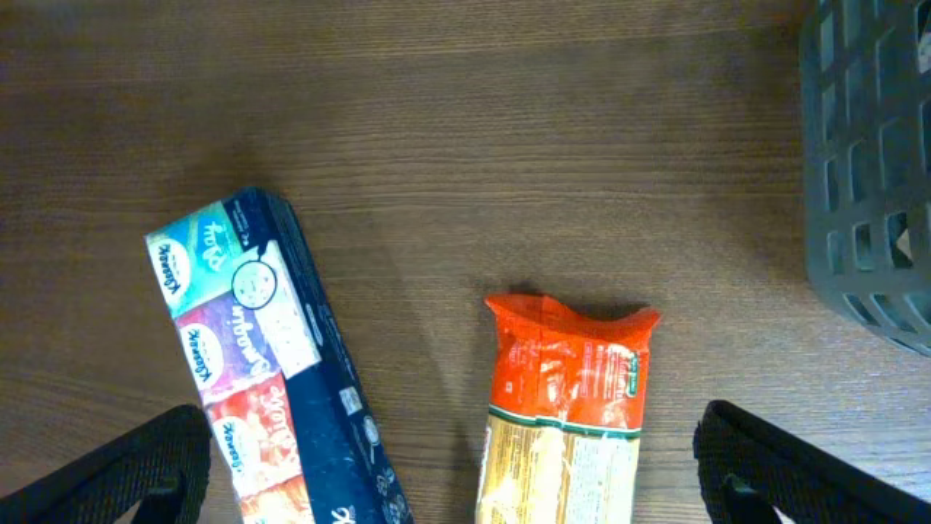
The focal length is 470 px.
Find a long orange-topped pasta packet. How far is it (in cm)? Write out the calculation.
Position in the image: (573, 358)
Edges: (491, 408), (642, 415)
Size in the image = sqrt((642 - 491)**2 + (415 - 408)**2) = 151 px
True size ~ 8.2 cm
Depth = focal length * true size / size in the image = 470 * 8.2 / 151 = 25.5 cm
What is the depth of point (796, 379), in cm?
26.4
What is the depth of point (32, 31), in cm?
37.9
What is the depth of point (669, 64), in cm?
29.3
